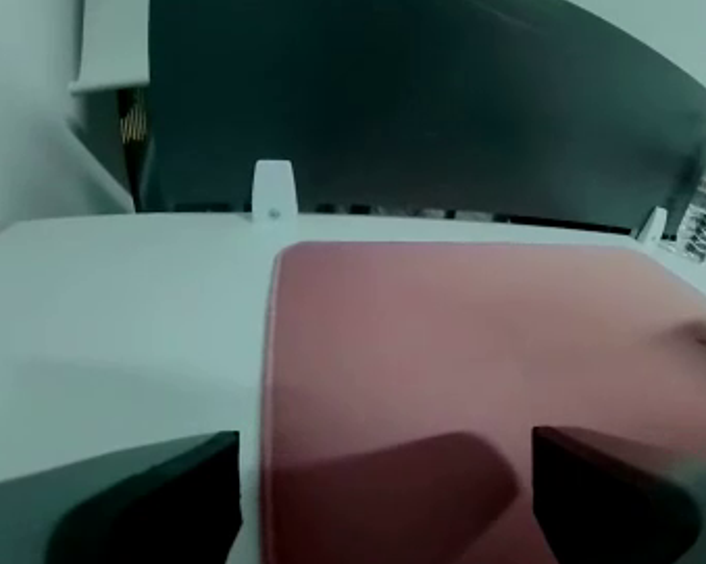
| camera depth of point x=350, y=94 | 25.0 centimeters |
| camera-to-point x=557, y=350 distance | 16.1 centimeters |
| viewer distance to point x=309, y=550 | 8.3 centimeters |
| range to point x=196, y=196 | 28.8 centimeters |
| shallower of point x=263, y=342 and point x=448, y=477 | Point x=448, y=477 |
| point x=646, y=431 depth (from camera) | 10.8 centimeters |
